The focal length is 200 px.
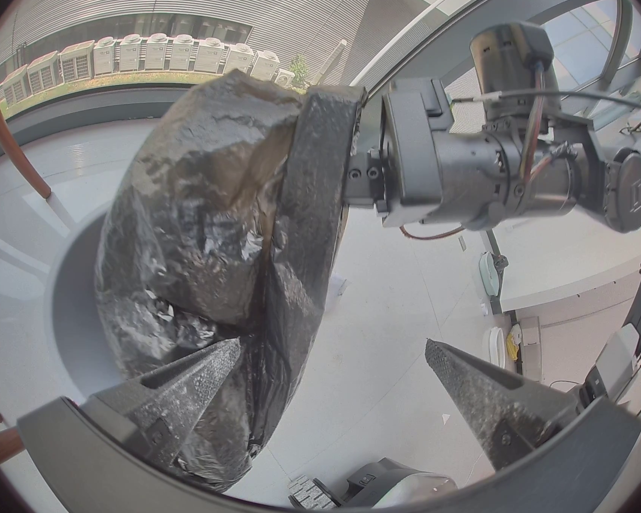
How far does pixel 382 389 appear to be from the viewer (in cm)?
50.6

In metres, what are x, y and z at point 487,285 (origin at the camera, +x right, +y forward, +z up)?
(1.482, 1.399, -0.277)

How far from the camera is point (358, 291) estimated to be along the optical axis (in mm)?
564

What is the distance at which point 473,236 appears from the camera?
62.27 inches

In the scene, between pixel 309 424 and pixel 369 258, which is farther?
pixel 369 258

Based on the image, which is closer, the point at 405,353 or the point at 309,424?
the point at 309,424

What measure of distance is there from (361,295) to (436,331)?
482 millimetres

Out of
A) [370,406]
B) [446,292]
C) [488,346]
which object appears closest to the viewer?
[370,406]

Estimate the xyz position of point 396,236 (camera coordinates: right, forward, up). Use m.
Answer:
(0.307, 0.758, 0.081)

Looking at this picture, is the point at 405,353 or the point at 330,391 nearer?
the point at 330,391

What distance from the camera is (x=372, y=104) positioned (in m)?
0.610

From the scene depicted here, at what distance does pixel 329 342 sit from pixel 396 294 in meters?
0.322

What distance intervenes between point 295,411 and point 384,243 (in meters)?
0.592

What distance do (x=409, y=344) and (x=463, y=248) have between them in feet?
3.453

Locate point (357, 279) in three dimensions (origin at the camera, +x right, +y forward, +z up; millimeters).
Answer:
(111, 576, -68)

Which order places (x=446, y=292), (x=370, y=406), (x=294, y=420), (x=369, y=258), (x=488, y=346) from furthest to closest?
1. (x=488, y=346)
2. (x=446, y=292)
3. (x=369, y=258)
4. (x=370, y=406)
5. (x=294, y=420)

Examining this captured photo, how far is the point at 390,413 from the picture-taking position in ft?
1.619

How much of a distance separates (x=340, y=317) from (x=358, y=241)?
0.824 ft

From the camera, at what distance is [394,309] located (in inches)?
24.80

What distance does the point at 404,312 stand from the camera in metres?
0.655

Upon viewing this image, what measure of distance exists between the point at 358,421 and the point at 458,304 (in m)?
0.877

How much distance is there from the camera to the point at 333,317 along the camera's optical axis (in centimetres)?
49.2

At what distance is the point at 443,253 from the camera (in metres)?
1.004
